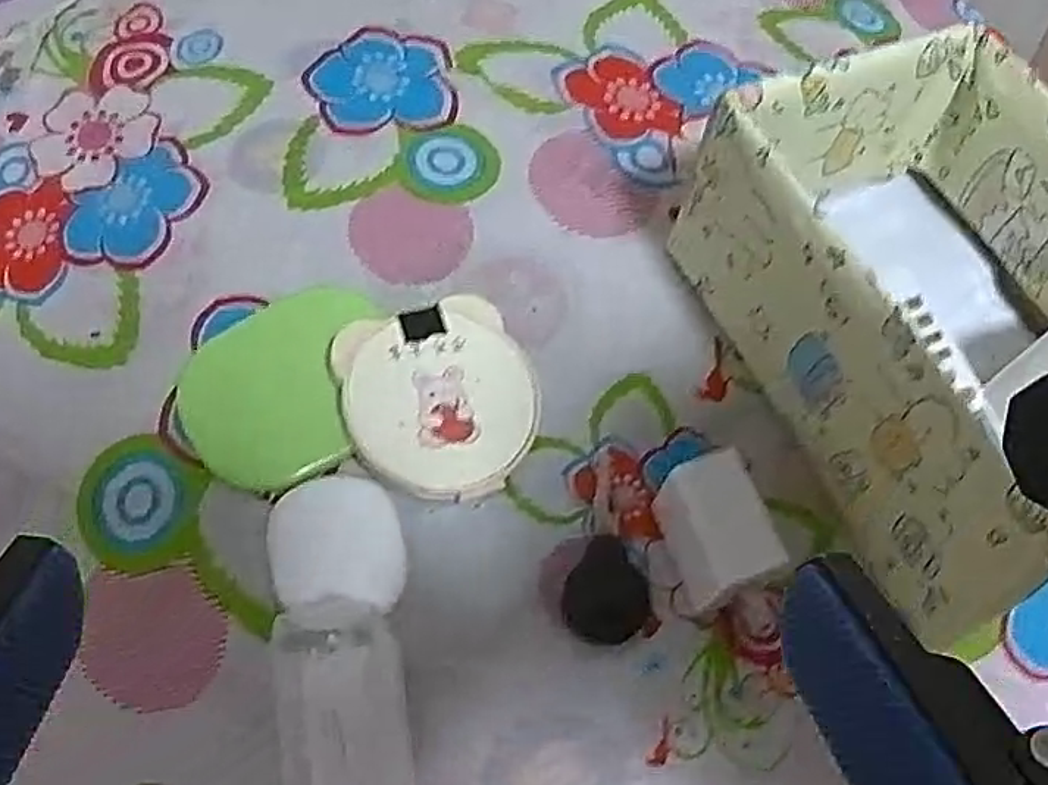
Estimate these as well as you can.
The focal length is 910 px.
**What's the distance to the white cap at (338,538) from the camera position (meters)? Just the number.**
0.299

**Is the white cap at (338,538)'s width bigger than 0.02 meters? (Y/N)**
Y.

